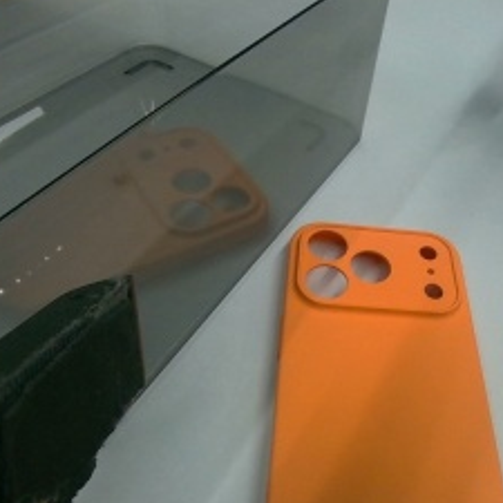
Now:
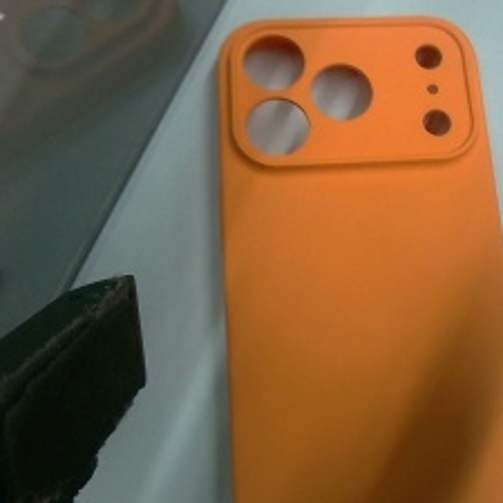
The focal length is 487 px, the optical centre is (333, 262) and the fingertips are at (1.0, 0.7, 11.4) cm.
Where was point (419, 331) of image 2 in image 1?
[420, 423]
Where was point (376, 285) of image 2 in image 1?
[389, 388]
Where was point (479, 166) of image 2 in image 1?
[463, 319]
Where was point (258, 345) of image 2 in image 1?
[298, 421]
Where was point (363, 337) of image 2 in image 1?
[379, 424]
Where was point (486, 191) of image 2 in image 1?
[468, 335]
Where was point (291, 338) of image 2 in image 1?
[324, 419]
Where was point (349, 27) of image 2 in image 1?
[377, 232]
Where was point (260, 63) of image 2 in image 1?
[318, 245]
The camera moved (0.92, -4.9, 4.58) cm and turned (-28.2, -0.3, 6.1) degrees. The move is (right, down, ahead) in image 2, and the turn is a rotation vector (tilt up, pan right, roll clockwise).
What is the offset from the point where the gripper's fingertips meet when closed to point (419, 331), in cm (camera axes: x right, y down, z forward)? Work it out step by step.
In image 1: (420, 423)
Lens distortion: small
With the camera's turn undone = (420, 423) rotated by (28.2, 0.3, -6.1) degrees = (423, 167)
Parallax in y = 167 - 331 = -164 px
Pixels from centre = 167 - 262 = -95 px
Depth = (focal length * move down - pixels from centre * move ahead) / parallax = (487 * (-4.9) - (-95) * 4.58) / (-164) = (-2386.3 - (-435.1)) / (-164) = -1951.2 / (-164) = 11.9 cm
Right of the camera = (x - centre x) * depth / focal length = (419 - 333) * 11.9 / 487 = 2.1 cm
Down from the camera = (y - centre y) * depth / focal length = (331 - 262) * 11.9 / 487 = 1.7 cm
From the fingertips = (right, down, depth) - fingertips = (2.1, 1.7, 11.9) - (1.0, 0.7, 11.4) = (1.1, 1.0, 0.5) cm
Between the fingers? maybe
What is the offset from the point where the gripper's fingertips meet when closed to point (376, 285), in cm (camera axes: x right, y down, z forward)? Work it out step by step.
In image 1: (389, 388)
Lens distortion: small
With the camera's turn undone = (389, 388) rotated by (28.2, 0.3, -6.1) degrees = (392, 137)
Parallax in y = 137 - 285 = -148 px
Pixels from centre = 137 - 262 = -125 px
Depth = (focal length * move down - pixels from centre * move ahead) / parallax = (487 * (-4.9) - (-125) * 4.58) / (-148) = (-2386.3 - (-572.5)) / (-148) = -1813.8 / (-148) = 12.3 cm
Right of the camera = (x - centre x) * depth / focal length = (376 - 333) * 12.3 / 487 = 1.1 cm
Down from the camera = (y - centre y) * depth / focal length = (285 - 262) * 12.3 / 487 = 0.6 cm
From the fingertips = (right, down, depth) - fingertips = (1.1, 0.6, 12.3) - (1.0, 0.7, 11.4) = (0.1, -0.1, 0.9) cm
Between the fingers? maybe
